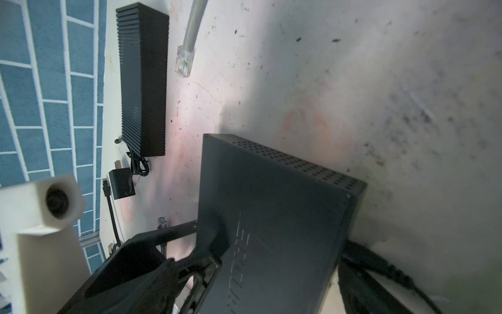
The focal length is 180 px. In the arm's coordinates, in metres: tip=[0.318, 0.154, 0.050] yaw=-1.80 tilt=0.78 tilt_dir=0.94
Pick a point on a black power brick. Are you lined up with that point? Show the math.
Black power brick: at (143, 81)
Spot straight below the gripper: (263, 256)
Error right in the image ≈ -0.158 m
Error up in the image ≈ 0.112 m
Image right, in the arm's axes = (cos(yaw), sin(yaw)) = (cos(-1.80), sin(-1.80)) = (-0.227, -0.974)
Image up, in the arm's axes = (-sin(yaw), cos(yaw)) = (0.974, -0.227)
Move = error right · image right + error up · image up = -0.158 · (-0.227, -0.974) + 0.112 · (0.974, -0.227) = (0.145, 0.128) m
New position = tip + move = (0.318, 0.154) + (0.145, 0.128) = (0.463, 0.282) m
Length of the move = √(0.145² + 0.128²) = 0.193 m
Lined up (within 0.02 m)? 0.193 ≥ 0.02, so no
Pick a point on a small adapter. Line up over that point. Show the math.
Small adapter: at (120, 183)
Spot straight below the gripper: (263, 256)
Error right in the image ≈ -0.320 m
Error up in the image ≈ -0.021 m (as if seen from straight overhead; perspective puts the point's pixel above the landing spot)
Image right, in the arm's axes = (cos(yaw), sin(yaw)) = (cos(-1.80), sin(-1.80)) = (-0.227, -0.974)
Image up, in the arm's axes = (-sin(yaw), cos(yaw)) = (0.974, -0.227)
Move = error right · image right + error up · image up = -0.320 · (-0.227, -0.974) + (-0.021) · (0.974, -0.227) = (0.052, 0.316) m
New position = tip + move = (0.318, 0.154) + (0.052, 0.316) = (0.370, 0.470) m
Length of the move = √(0.052² + 0.316²) = 0.320 m
Lined up already (within 0.02 m)? 0.320 ≥ 0.02, so no
